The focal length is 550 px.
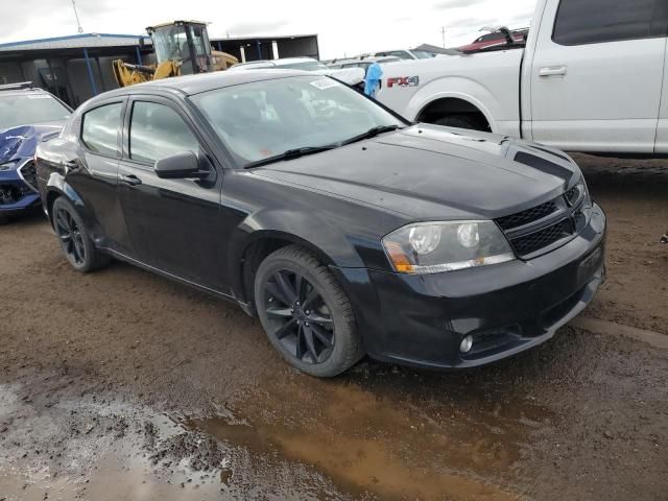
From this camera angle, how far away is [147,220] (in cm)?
377

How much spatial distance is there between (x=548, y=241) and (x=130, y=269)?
381cm

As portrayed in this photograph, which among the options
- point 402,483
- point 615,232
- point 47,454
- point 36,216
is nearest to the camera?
point 402,483

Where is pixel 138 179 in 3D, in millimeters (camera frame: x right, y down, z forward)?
(-1329, -485, 3752)

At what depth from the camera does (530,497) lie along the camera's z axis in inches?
85.0

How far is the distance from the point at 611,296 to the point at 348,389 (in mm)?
1869

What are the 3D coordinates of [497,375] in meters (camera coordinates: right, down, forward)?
(0.87, 0.66, 2.94)

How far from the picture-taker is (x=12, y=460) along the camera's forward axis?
2771mm

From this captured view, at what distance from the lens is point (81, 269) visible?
5090mm

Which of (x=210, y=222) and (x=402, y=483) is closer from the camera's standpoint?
(x=402, y=483)

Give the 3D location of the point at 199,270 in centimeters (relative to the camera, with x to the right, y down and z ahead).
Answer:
(-86, 13, 353)

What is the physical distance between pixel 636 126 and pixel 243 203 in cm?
376

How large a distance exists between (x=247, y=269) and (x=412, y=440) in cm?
133

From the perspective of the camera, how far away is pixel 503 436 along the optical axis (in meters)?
2.50

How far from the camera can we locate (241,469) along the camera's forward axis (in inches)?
99.1

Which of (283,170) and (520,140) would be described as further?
(520,140)

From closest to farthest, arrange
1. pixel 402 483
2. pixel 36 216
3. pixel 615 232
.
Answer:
pixel 402 483 → pixel 615 232 → pixel 36 216

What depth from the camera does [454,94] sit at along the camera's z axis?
19.2 ft

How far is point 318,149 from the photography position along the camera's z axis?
341 centimetres

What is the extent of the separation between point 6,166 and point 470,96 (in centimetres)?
570

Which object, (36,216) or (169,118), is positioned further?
(36,216)

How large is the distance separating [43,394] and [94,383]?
0.97ft

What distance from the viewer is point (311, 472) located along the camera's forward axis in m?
2.45
